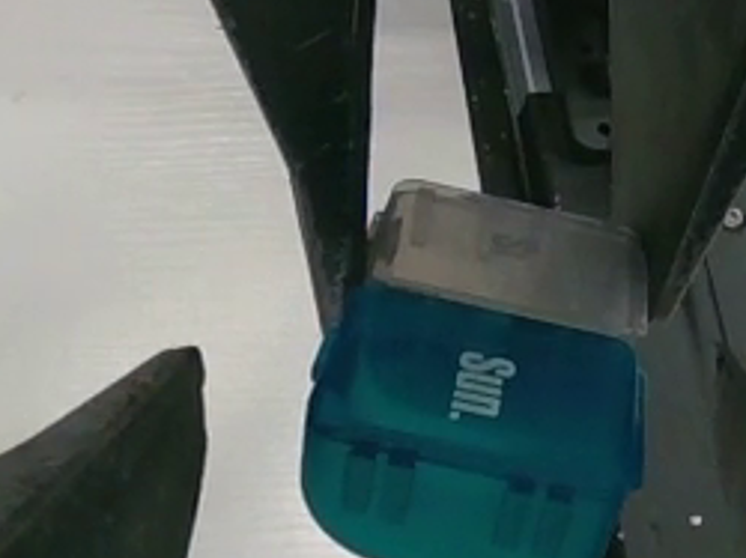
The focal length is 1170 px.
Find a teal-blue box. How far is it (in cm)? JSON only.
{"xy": [472, 437], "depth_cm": 13.6}
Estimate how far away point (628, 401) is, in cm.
14.4
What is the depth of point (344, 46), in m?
0.125
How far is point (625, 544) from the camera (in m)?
0.419
